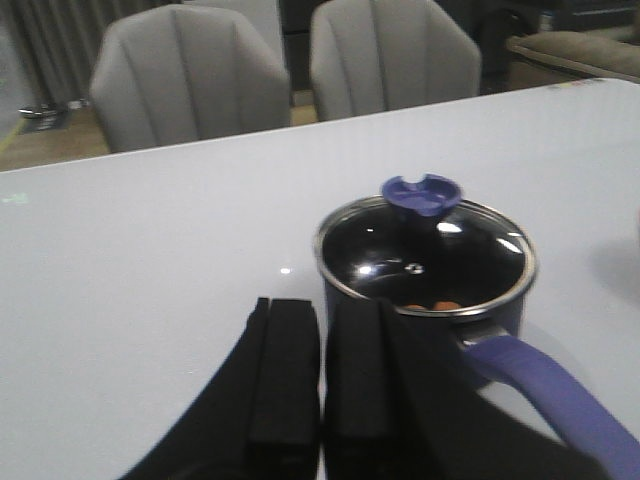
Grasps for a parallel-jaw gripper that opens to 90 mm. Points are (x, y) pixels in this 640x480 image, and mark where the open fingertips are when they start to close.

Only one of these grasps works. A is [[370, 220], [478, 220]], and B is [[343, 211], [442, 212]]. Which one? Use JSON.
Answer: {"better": "A", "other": "finger_hits_object"}

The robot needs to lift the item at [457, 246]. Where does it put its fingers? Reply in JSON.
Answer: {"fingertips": [[369, 228], [477, 225]]}

